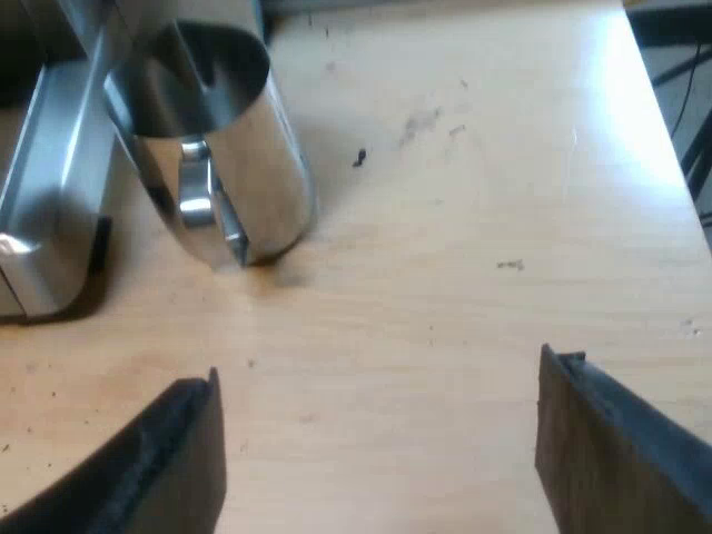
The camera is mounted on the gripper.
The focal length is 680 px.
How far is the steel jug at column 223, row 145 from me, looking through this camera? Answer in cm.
27.4 cm
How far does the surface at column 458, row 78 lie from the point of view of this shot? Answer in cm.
40.2 cm
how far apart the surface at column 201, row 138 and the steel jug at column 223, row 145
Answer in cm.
1.0 cm
